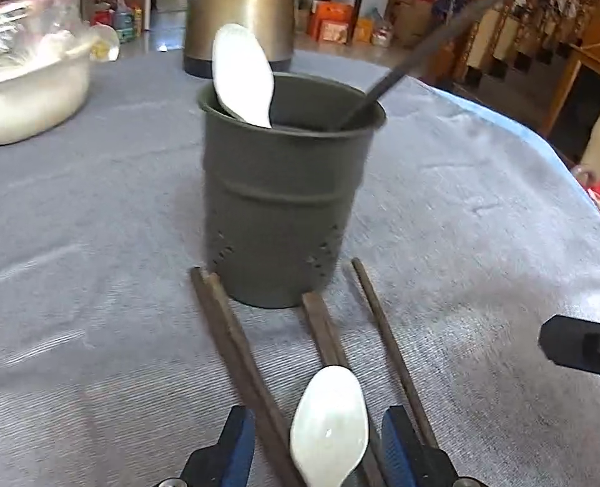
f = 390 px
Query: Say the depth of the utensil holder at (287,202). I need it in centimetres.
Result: 15.3cm
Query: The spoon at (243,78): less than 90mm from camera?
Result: No
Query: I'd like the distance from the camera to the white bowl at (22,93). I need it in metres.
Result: 0.280m
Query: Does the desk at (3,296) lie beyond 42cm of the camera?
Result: No
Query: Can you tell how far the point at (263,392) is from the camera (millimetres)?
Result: 161mm
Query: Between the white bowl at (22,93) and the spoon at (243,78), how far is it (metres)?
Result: 0.276m
